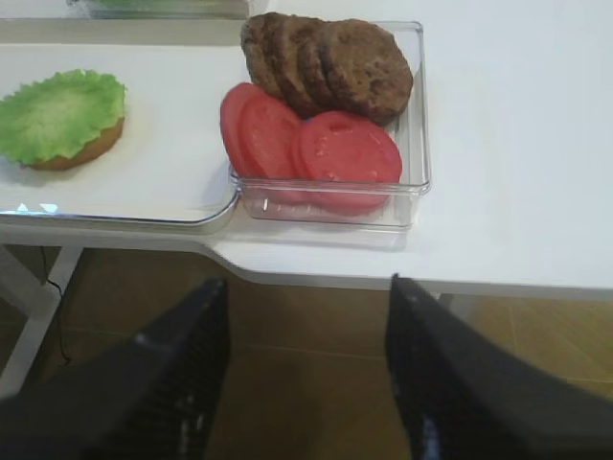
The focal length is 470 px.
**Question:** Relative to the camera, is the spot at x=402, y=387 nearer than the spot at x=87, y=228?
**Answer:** yes

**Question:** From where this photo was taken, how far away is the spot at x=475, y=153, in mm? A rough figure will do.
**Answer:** 376

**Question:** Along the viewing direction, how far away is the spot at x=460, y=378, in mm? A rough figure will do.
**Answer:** 71

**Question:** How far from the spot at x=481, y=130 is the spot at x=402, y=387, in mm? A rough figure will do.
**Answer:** 330

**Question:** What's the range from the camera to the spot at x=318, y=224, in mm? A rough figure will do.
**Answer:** 341

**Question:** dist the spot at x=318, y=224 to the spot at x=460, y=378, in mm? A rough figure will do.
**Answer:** 271

